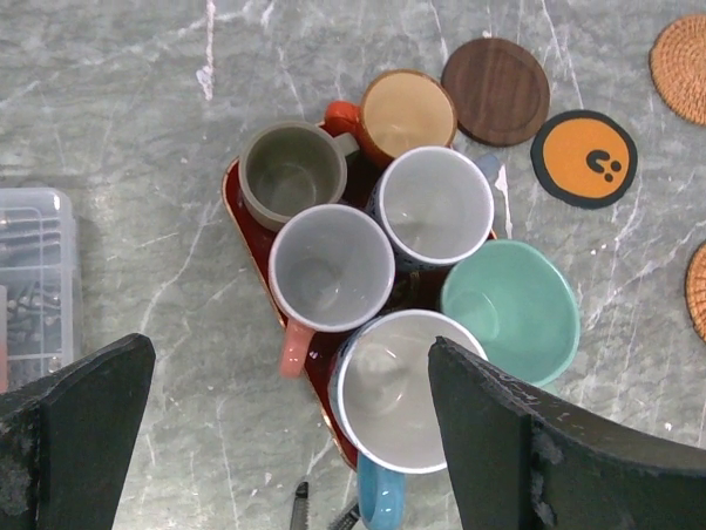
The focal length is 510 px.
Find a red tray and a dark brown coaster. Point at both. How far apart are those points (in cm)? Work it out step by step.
Red tray: pixel (418, 286), depth ≈ 36.8 cm
Dark brown coaster: pixel (494, 81), depth ≈ 39.6 cm
Gap across the image ≈ 17.4 cm
Depth gap = 39.6 − 36.8 = 2.8 cm
Total distance = √(gap across the image² + depth gap²) = √(17.4² + 2.8²) = 17.6 cm
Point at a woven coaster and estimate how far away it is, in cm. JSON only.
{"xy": [705, 63], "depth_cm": 42.7}
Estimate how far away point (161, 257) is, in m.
0.352
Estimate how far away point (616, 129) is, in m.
0.410
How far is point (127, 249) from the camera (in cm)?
34.9
